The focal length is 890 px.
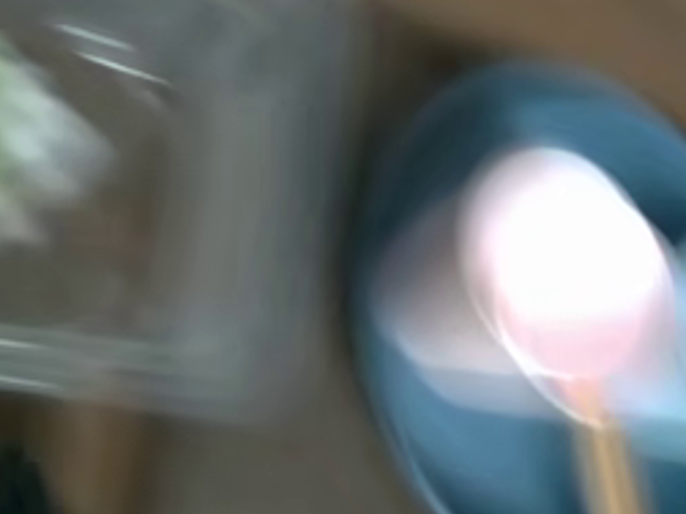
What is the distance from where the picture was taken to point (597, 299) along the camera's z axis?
0.302m

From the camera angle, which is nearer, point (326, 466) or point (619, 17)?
point (326, 466)

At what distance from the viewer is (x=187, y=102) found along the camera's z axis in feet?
1.077

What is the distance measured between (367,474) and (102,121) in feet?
0.523

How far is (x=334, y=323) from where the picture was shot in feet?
1.125

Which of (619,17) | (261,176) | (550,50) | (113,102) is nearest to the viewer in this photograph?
(113,102)

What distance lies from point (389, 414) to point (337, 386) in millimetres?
22

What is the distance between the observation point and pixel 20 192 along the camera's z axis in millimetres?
300

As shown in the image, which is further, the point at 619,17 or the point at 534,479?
the point at 619,17

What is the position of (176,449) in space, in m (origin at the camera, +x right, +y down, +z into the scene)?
(-0.054, 0.063, 0.308)

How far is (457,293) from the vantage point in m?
0.284

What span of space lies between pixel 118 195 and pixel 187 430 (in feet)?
0.273

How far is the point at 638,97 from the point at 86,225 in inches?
11.32

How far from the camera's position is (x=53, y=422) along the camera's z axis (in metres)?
0.293

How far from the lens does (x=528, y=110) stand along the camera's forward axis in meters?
0.357

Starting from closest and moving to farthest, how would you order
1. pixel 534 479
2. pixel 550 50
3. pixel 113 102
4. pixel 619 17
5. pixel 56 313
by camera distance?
1. pixel 56 313
2. pixel 113 102
3. pixel 534 479
4. pixel 550 50
5. pixel 619 17

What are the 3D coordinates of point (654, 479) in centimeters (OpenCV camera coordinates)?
(13.0, 9.3, 37.0)

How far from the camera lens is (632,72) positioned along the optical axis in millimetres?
451

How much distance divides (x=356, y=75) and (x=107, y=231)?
0.406 feet

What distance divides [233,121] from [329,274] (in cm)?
6.9

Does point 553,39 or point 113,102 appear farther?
point 553,39

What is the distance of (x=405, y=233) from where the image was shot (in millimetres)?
333

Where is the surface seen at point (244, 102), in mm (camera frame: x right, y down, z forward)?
(-37, -59, 338)
